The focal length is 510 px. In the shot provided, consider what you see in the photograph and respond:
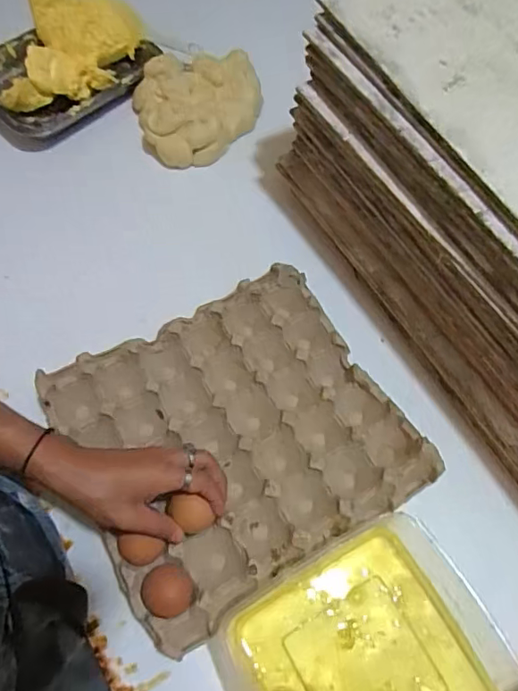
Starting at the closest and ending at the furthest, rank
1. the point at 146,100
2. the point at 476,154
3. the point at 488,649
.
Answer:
the point at 476,154
the point at 488,649
the point at 146,100

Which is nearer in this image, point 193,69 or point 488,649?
point 488,649

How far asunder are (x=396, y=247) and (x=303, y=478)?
25.8cm

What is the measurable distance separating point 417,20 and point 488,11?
0.243 ft

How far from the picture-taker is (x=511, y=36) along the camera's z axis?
0.49 metres

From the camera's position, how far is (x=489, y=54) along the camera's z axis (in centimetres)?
47.8

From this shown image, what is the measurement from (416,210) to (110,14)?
58.7cm

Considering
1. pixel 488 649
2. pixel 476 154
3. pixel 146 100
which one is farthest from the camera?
pixel 146 100

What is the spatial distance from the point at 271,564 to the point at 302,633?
0.07 meters

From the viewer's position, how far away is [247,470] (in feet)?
1.67

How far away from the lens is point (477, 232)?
16.86 inches

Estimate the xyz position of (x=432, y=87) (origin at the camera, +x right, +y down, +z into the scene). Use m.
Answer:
(0.155, -0.231, 0.457)

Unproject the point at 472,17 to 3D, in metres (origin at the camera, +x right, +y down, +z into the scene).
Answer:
(0.208, -0.319, 0.497)

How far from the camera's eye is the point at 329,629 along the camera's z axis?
46.9cm

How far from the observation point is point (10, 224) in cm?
211.7

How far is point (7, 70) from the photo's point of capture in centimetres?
77.9

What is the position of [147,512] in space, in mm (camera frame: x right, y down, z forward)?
(-93, 139, 426)

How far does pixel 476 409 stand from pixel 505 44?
1.168ft

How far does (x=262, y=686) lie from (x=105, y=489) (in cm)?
22.6

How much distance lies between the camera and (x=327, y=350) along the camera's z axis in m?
0.57

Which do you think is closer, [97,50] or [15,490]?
[15,490]

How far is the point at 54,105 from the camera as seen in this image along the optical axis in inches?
28.83
